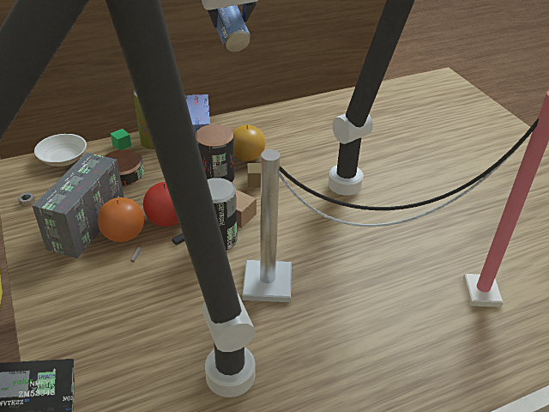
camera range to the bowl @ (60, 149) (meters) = 1.27
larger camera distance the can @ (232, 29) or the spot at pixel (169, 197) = can @ (232, 29)
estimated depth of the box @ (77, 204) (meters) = 0.99
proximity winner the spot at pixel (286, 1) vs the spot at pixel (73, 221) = spot at pixel (73, 221)
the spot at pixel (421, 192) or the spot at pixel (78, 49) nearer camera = spot at pixel (421, 192)
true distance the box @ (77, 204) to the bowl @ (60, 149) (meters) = 0.33
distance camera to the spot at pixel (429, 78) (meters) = 1.56
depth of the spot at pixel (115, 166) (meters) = 1.08
